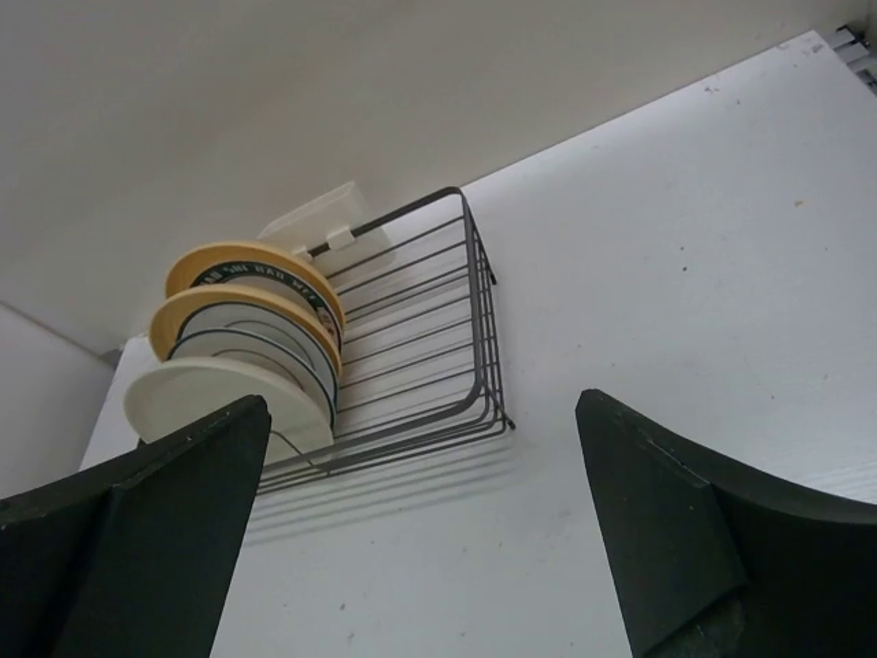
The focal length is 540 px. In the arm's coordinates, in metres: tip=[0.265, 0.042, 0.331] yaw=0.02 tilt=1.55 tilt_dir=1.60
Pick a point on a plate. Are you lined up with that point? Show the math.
Plate: pixel (241, 346)
Spot straight below the gripper: (661, 610)
Offset right in the image ≈ -0.325 m
Offset up in the image ≈ 0.257 m
Image right, in the arm's axes = (cos(yaw), sin(yaw)) = (cos(0.02), sin(0.02)) = (1.000, 0.020)
Image up, in the arm's axes = (-sin(yaw), cos(yaw)) = (-0.020, 1.000)
Move = offset right × image right + offset up × image up = -0.325 × (1.000, 0.020) + 0.257 × (-0.020, 1.000) = (-0.330, 0.251) m
Target = tip + move = (0.265, 0.042) + (-0.330, 0.251) = (-0.065, 0.293) m
Distance to move = √((-0.330)² + 0.251²) = 0.415 m
Lined up (within 0.02 m)? 0.415 ≥ 0.02, so no
